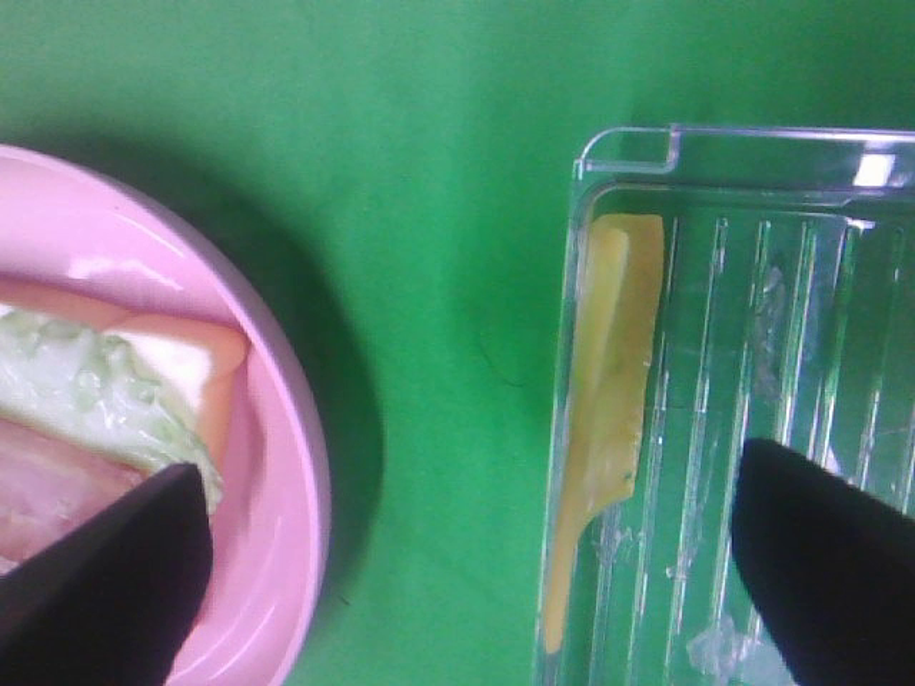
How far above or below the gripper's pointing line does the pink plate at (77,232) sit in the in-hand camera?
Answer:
Nudge it 1.7 cm up.
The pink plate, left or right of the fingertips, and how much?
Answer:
11.5 cm to the left to line up with the pink plate.
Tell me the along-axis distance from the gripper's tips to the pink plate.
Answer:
11.9 cm from the fingertips.
